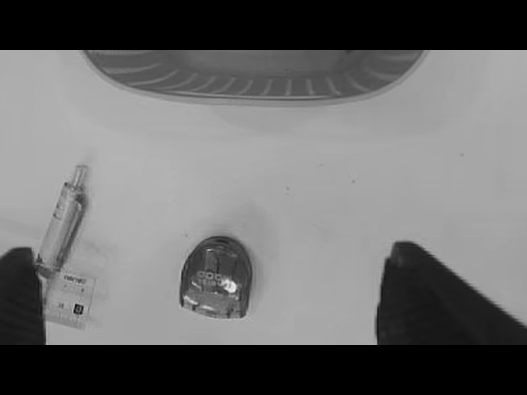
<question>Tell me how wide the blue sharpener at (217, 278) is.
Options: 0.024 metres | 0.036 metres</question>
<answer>0.036 metres</answer>
